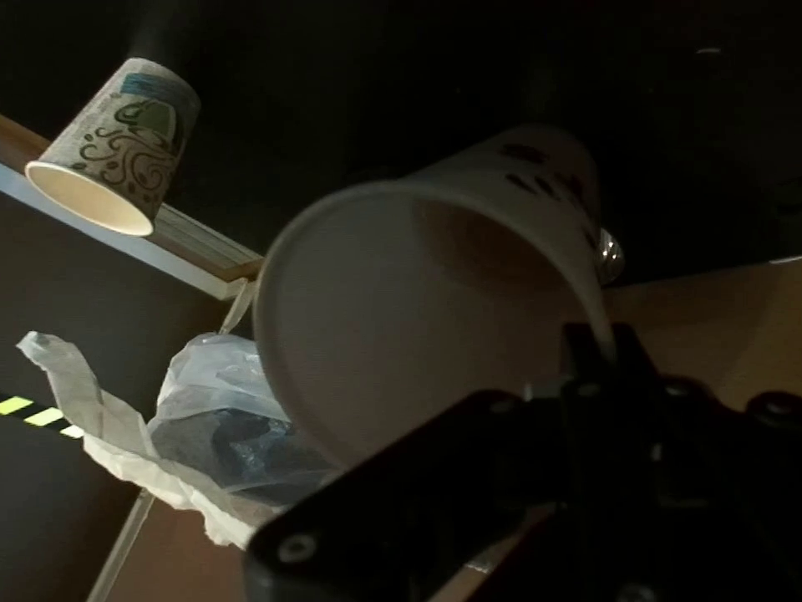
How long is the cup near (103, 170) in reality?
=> 0.128 m.
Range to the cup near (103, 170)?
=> 0.422 m.
